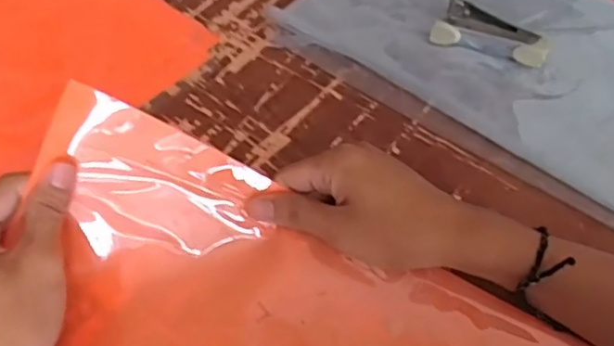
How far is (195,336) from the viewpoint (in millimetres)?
334

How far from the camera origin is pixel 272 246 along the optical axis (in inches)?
13.87

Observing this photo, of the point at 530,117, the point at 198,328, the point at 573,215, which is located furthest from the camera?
the point at 530,117

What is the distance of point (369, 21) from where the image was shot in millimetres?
495

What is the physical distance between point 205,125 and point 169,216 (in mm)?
96

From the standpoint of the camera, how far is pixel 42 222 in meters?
0.315

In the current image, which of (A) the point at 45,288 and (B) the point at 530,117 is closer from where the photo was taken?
(A) the point at 45,288

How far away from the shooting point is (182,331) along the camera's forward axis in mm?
337

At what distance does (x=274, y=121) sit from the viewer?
434 millimetres

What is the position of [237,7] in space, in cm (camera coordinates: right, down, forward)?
(-5.9, -14.1, 50.9)

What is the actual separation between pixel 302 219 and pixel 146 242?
9.9cm

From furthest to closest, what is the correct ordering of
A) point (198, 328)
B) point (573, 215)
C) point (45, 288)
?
point (573, 215), point (198, 328), point (45, 288)

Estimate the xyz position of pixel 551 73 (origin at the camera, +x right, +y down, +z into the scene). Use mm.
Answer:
(195, -78, 457)

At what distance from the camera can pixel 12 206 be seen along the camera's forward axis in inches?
12.48

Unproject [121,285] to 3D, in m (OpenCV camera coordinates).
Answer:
(-0.113, 0.069, 0.353)

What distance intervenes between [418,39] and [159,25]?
215 millimetres

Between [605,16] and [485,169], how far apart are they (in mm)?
200

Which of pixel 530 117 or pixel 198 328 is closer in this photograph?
pixel 198 328

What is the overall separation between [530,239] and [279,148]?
0.614ft

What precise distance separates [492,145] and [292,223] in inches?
6.49

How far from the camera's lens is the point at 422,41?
0.480 meters

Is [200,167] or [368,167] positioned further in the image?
[200,167]

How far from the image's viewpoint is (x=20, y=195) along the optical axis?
32.0cm
